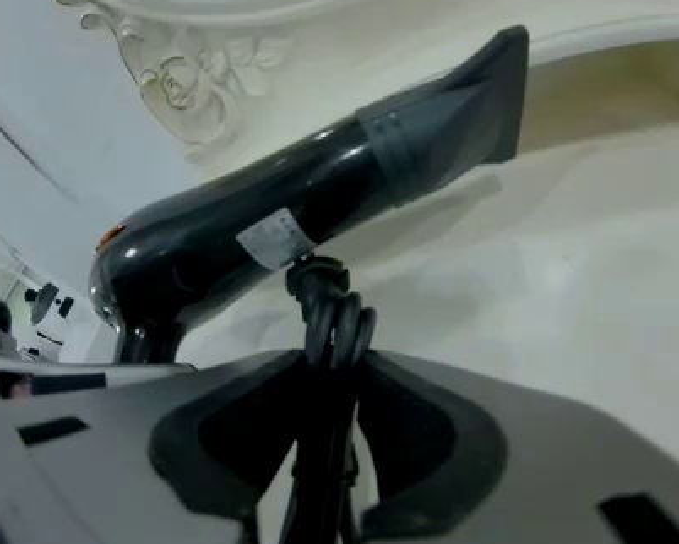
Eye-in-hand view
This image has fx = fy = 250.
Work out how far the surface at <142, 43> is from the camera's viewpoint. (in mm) 166 mm
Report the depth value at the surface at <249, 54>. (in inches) 7.3 in
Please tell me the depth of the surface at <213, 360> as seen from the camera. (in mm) 240 mm
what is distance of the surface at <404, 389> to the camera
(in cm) 8.1 cm
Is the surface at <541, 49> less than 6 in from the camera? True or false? true
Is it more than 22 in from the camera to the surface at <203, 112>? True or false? false
